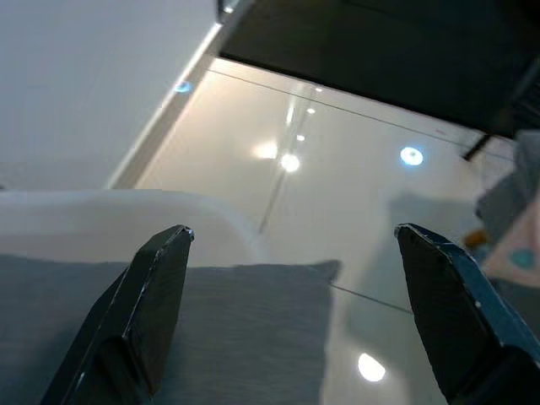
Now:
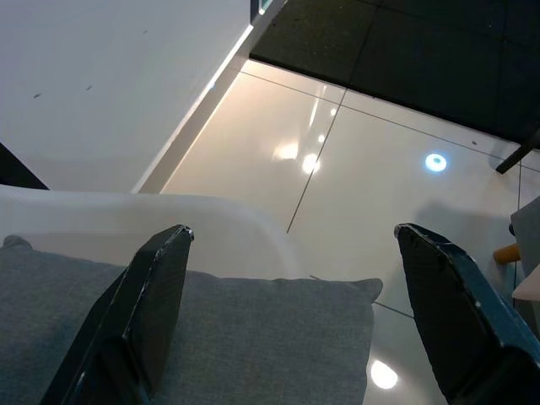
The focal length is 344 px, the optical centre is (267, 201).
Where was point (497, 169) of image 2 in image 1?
[463, 156]
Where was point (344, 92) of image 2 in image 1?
[319, 88]
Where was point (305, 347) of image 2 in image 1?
[264, 330]
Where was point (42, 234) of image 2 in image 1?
[3, 238]
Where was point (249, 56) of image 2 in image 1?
[219, 55]
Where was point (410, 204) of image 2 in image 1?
[382, 195]
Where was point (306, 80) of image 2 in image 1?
[277, 77]
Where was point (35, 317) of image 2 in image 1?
out of view
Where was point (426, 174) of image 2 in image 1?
[397, 164]
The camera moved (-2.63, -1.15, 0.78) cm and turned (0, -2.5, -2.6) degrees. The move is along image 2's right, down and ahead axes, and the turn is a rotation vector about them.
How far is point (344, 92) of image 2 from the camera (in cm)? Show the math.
Match in image 1: (319, 88)
Lens distortion: small
With the camera's turn undone = (319, 88) rotated by (0, 2.5, 2.6) degrees = (340, 90)
Parallax in x = 340 - 344 = -4 px, too small to triangulate
Depth ≈ 109.1 cm
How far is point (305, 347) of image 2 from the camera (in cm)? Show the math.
Match in image 1: (264, 330)
Lens distortion: small
With the camera's turn undone = (264, 330) rotated by (0, 2.5, 2.6) degrees = (273, 330)
Parallax in x = 273 - 305 = -32 px
Pixels from centre = 273 - 267 = 6 px
Depth = (focal length · move right - pixels from centre · move ahead) / parallax = (344 · (-2.63) - 6 · 0.78) / (-32) = (-904.72 - 4.68) / (-32) = -909.4 / (-32) = 28.4 cm
